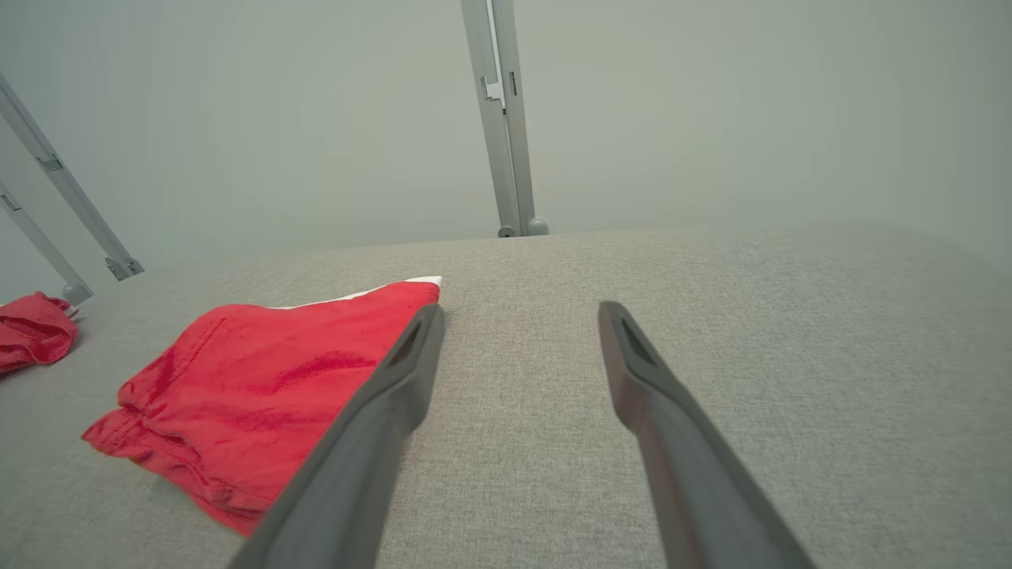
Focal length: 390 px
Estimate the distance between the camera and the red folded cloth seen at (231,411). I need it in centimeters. 21.6 cm
